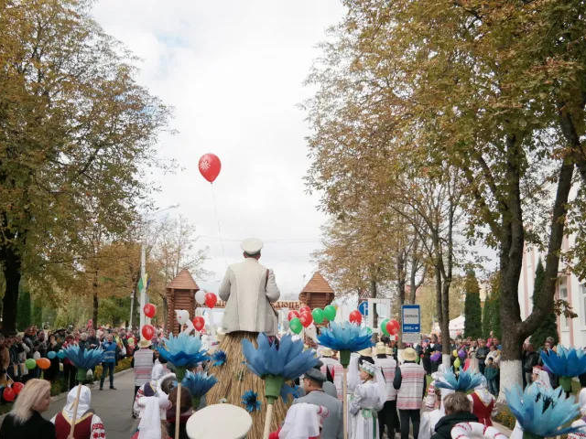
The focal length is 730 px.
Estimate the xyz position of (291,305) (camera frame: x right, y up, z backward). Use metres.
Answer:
(-0.09, -5.17, -43.83)

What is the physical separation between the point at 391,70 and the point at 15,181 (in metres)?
11.1

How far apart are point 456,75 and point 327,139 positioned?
412 inches

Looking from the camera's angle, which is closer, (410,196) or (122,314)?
(410,196)

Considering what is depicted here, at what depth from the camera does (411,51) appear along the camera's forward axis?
18.5 m

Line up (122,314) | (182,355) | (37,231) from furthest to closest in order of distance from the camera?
(122,314) > (37,231) > (182,355)

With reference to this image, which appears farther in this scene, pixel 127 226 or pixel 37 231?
pixel 127 226

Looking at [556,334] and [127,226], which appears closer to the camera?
[127,226]

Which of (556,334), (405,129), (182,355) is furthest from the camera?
(556,334)

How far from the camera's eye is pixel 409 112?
67.9 feet

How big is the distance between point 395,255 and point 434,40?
2719cm

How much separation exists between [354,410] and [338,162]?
51.1 ft

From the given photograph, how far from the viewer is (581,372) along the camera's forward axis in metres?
7.54

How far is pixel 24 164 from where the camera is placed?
18879 millimetres

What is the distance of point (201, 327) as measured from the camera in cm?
2366

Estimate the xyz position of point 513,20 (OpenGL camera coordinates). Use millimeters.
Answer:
(4208, 3812, -14257)

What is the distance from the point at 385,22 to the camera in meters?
17.5

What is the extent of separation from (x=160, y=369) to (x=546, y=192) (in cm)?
1643

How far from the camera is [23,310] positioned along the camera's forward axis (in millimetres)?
53944

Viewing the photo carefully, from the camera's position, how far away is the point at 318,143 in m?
26.5

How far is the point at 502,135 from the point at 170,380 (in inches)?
370

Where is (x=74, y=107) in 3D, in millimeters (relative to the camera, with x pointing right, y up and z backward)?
(-7494, 3852, -24832)

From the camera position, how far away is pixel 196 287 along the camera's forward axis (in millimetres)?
46720
